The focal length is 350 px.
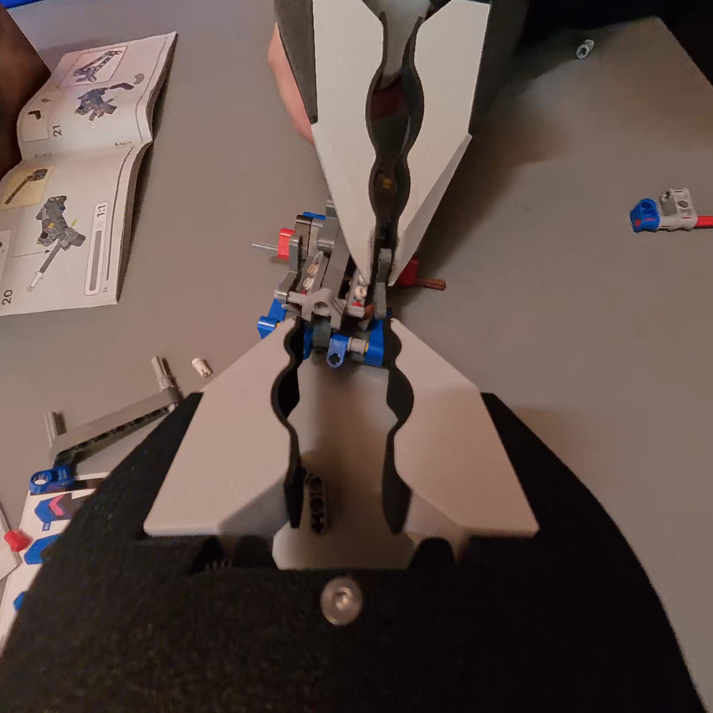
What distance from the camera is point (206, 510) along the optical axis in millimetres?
65

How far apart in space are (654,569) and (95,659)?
0.173m

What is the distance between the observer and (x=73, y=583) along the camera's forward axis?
0.175ft

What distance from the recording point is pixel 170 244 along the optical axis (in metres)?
0.213

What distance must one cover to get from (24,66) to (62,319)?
231 mm

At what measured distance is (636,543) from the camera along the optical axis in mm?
136

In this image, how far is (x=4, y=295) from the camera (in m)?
0.207

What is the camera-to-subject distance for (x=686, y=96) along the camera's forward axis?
0.217m

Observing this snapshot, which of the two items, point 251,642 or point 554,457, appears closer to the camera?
point 251,642

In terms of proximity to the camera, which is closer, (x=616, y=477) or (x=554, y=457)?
(x=554, y=457)

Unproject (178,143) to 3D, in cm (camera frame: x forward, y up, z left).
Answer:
(24.7, 15.3, 12.8)

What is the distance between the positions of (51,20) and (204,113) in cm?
24.6

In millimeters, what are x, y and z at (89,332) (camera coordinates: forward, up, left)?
(194, 14, 152)

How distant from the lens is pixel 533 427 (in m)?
0.155

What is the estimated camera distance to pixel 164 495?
0.067 metres

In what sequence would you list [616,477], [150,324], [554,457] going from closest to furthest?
1. [554,457]
2. [616,477]
3. [150,324]

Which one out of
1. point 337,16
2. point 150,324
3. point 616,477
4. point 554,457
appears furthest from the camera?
point 150,324

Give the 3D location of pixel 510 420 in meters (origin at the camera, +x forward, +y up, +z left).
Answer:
(0.088, -0.016, -0.038)

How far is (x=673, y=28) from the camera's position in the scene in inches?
9.63

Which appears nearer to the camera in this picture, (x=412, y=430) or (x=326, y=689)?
(x=326, y=689)

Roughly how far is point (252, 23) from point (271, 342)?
33.3 cm

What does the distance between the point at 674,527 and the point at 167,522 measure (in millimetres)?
175

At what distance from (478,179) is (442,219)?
0.117ft
